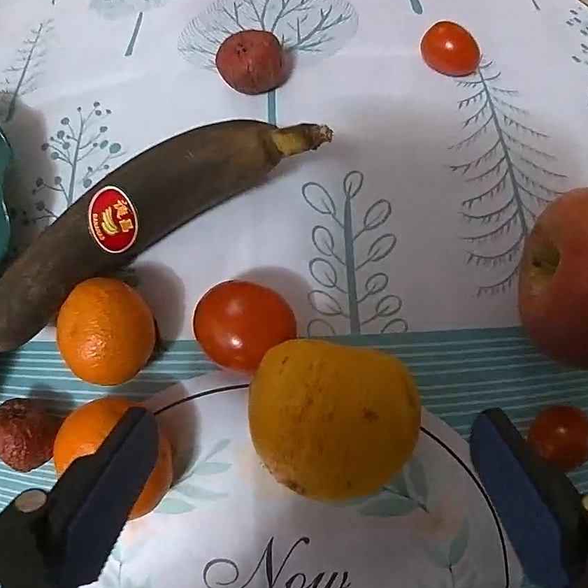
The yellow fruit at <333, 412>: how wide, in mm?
About 51 millimetres.
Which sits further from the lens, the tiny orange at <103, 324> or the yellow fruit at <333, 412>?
The tiny orange.
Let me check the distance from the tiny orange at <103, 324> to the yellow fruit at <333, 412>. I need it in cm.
About 8.3 centimetres.
